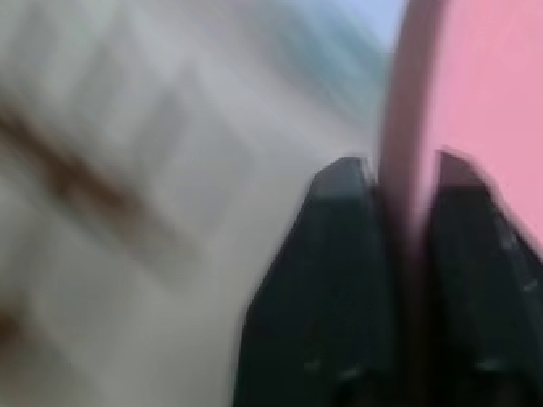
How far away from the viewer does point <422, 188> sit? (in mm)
74 mm.

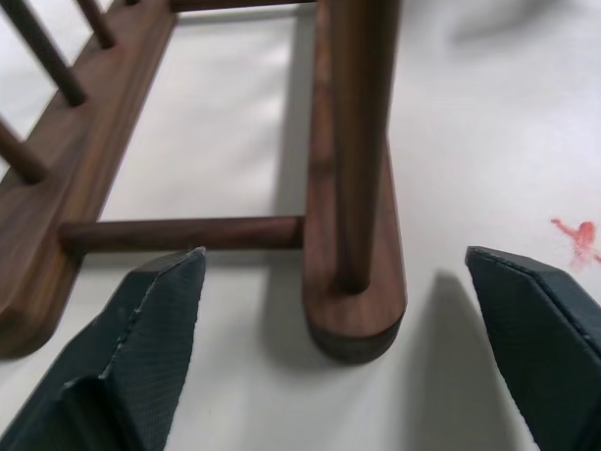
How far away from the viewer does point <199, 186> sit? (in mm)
131 mm.

